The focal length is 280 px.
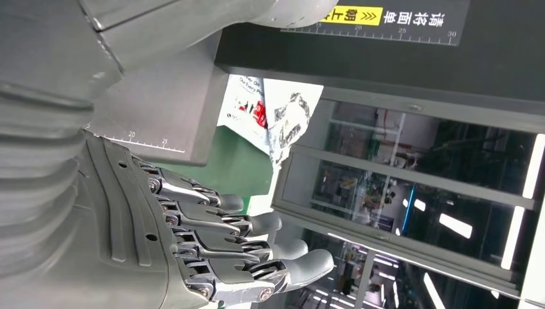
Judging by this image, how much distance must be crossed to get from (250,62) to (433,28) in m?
0.204

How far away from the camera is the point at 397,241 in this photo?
2.208 metres

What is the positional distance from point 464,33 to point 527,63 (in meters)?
0.059

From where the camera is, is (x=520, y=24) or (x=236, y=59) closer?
(x=520, y=24)

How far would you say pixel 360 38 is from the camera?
0.990 feet

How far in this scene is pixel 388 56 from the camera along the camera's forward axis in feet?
0.951

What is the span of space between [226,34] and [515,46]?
1.021 feet

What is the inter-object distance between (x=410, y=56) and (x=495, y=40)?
0.238 feet

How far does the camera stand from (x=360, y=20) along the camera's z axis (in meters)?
0.304

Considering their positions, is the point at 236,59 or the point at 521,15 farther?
the point at 236,59

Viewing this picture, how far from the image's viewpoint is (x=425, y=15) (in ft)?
0.922

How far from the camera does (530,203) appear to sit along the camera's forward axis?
1.924 meters

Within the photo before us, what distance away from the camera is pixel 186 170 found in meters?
0.418

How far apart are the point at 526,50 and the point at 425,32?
3.34 inches

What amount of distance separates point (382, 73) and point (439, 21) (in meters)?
0.072

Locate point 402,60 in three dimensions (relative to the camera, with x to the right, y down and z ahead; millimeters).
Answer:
(134, -100, 285)

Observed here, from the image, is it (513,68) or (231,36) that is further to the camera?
(231,36)

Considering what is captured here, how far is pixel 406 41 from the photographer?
285 mm

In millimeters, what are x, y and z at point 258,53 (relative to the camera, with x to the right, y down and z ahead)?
(-18, -131, 347)

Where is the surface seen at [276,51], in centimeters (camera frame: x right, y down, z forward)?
(0.4, -12.9, 33.8)

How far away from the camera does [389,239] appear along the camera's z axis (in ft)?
7.297
